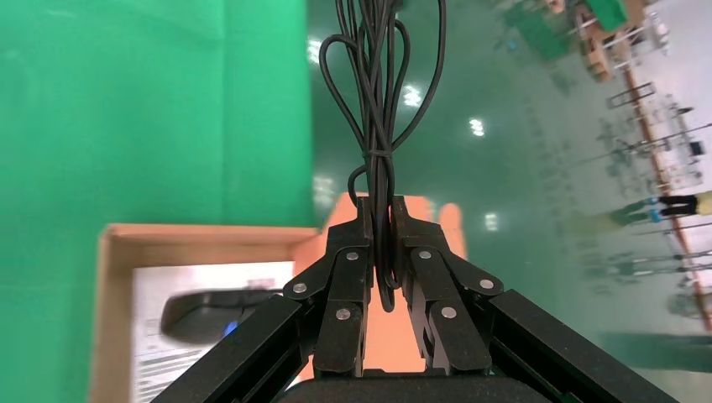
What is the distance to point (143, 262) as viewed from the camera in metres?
0.314

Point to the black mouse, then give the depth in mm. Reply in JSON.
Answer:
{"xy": [210, 311], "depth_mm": 303}

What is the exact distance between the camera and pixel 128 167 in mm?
330

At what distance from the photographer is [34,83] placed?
0.975ft

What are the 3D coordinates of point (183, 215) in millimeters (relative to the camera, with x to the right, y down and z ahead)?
(-168, 9, 351)

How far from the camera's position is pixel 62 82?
31.1cm

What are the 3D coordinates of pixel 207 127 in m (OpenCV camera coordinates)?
(-0.161, -0.084, 0.390)

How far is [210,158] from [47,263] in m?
0.164

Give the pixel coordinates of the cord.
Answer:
[378, 101]

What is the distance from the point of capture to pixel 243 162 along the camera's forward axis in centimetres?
40.3

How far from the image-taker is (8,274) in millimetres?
260

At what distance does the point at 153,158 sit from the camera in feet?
1.136

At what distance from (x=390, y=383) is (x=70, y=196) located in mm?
334

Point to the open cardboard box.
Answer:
[201,238]

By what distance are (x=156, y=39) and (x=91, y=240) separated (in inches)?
8.55

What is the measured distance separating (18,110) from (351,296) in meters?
0.342

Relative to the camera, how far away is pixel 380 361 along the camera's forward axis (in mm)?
352

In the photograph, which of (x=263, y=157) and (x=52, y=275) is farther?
(x=263, y=157)
